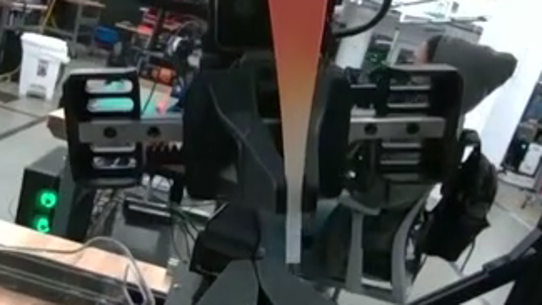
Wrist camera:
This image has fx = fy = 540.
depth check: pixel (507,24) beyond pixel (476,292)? Yep
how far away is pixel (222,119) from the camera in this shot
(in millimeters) About 227 mm
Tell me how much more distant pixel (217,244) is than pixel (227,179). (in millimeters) About 406 mm
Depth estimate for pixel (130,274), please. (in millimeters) About 750 mm
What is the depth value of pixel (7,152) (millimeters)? About 3703 mm
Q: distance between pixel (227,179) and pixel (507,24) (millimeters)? About 5424 mm
